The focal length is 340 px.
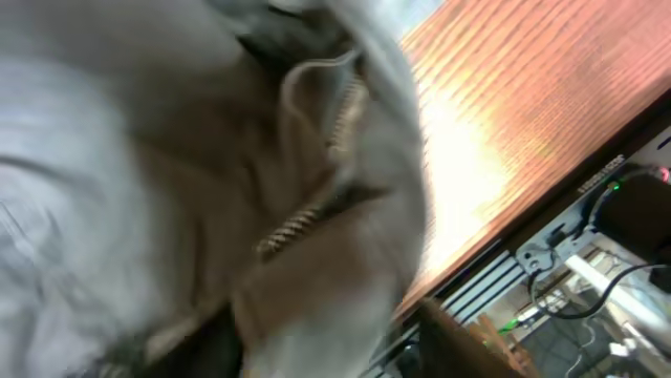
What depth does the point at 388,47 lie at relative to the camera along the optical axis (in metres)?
0.21

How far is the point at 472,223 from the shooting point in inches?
12.27

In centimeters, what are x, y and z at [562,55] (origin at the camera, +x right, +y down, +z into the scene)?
(16.5, -9.8, 24.7)

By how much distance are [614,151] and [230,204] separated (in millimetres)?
328

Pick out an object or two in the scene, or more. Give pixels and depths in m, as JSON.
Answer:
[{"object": "shorts", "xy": [137, 138], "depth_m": 0.195}, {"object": "zip", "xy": [316, 205], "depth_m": 0.232}]

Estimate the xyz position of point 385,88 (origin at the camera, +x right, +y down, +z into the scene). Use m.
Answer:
(0.031, -0.065, 0.220)

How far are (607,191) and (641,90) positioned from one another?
0.09 m

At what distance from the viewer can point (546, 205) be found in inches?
12.12

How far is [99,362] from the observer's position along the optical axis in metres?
0.26

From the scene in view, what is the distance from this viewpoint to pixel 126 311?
0.819 ft

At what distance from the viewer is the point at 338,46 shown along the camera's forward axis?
0.20 meters

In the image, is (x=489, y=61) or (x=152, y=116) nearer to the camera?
(x=152, y=116)

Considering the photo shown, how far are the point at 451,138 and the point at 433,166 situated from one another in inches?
0.99

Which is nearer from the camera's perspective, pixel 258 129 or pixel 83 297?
pixel 258 129

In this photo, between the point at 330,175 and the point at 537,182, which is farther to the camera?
the point at 537,182

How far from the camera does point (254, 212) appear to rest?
238mm

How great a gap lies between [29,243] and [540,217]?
1.256 feet

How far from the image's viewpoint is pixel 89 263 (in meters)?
0.22
